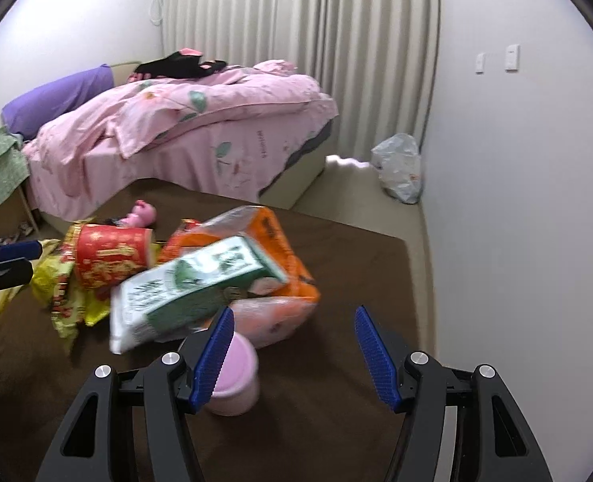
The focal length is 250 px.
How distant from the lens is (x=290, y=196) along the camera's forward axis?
1.183 m

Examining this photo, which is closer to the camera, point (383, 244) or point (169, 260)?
point (169, 260)

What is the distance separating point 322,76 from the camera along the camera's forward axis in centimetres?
171.3

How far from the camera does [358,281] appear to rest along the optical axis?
294 millimetres

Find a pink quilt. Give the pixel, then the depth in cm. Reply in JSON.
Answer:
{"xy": [198, 112], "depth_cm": 43.9}

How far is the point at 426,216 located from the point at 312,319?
1.316 meters

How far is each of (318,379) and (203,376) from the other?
0.156m

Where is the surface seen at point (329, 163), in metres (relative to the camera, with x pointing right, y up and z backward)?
(0.276, 0.637, -1.955)

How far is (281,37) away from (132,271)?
2.284 metres

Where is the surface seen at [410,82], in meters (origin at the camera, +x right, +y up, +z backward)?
(0.911, 1.266, -1.510)

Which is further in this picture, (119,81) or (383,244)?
(119,81)

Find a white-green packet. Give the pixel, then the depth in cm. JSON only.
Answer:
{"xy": [190, 295], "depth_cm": 18.8}

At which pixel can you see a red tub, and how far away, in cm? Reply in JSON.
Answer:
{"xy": [111, 259], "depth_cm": 18.9}

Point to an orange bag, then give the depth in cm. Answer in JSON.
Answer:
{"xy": [278, 259], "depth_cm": 23.0}

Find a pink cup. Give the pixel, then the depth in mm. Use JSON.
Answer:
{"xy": [234, 379], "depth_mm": 128}

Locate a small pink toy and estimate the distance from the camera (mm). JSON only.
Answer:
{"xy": [142, 214], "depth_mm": 302}

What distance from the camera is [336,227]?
37.4cm

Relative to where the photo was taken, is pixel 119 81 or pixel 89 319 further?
pixel 119 81

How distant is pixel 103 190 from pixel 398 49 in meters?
2.089

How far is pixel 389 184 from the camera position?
5.106 feet

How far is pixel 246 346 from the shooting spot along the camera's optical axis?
0.483ft

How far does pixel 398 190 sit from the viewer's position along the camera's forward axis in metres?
1.519

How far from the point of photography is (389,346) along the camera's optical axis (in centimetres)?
8.0
